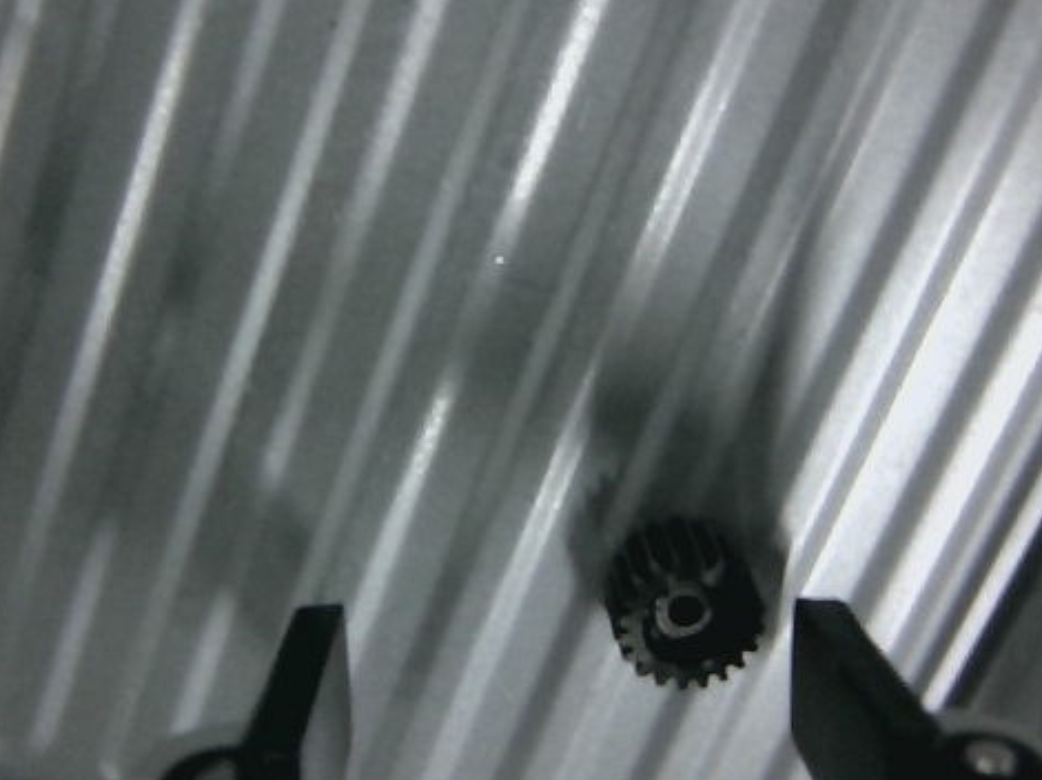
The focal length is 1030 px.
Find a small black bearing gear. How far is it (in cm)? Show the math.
Pixel: (679, 594)
Edge pixels: (656, 522), (708, 678)
Apparent size = √((708 − 656)² + (678 − 522)²) = 164 px
Real size ≈ 2.2 cm
Depth = focal length × real size / apparent size = 1030 × 2.2 / 164 = 13.8 cm
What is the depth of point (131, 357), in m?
0.146
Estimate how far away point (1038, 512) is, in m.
0.153
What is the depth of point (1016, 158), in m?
0.142
